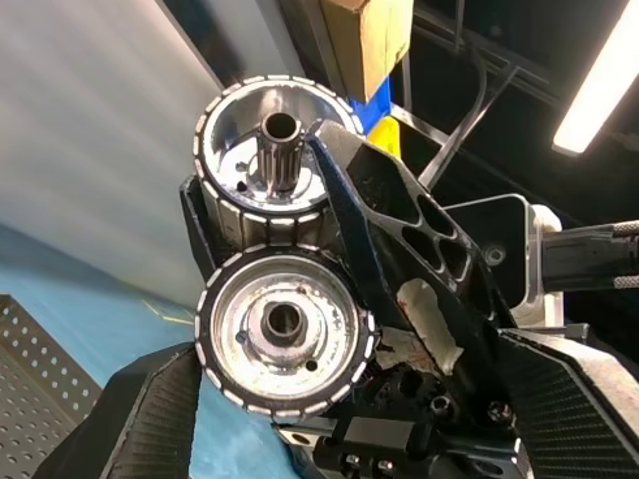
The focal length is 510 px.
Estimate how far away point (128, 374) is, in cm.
8.7
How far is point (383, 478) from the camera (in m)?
0.119
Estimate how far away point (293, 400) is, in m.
0.096
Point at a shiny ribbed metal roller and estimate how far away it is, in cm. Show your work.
Pixel: (263, 188)
Endpoints: (273, 75), (284, 242)
Size in the image = sqrt((284 - 273)^2 + (242 - 75)^2) = 167 px
Actual size ≈ 3.4 cm
Distance from the camera = focal length * actual size / size in the image = 510 * 3.4 / 167 = 10.4 cm
